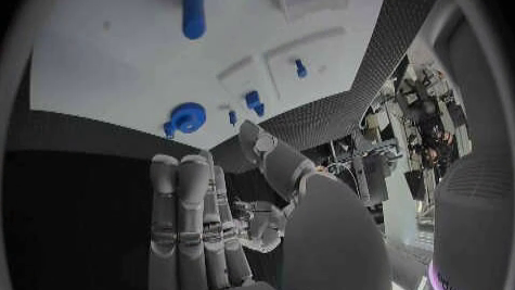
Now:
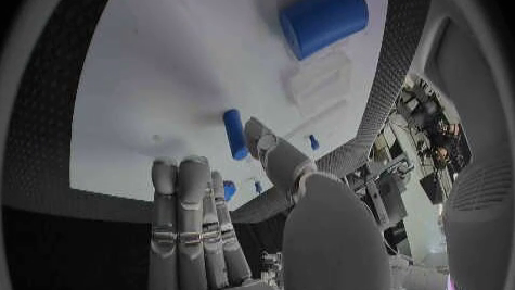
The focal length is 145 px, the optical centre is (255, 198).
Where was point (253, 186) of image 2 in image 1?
[227, 116]
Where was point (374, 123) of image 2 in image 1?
[372, 82]
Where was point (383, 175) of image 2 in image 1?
[370, 154]
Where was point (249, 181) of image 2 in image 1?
[223, 111]
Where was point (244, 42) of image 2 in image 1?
out of view
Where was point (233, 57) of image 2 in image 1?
out of view
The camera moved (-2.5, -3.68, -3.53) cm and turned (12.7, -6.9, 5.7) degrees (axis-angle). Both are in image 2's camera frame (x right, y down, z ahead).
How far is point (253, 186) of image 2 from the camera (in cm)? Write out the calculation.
Same point in image 1: (227, 116)
Lens distortion: too large to triangulate
Estimated depth ≈ 33.7 cm
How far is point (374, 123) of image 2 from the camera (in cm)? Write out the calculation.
Same point in image 1: (372, 82)
Lens distortion: too large to triangulate
Estimated depth ≈ 27.7 cm
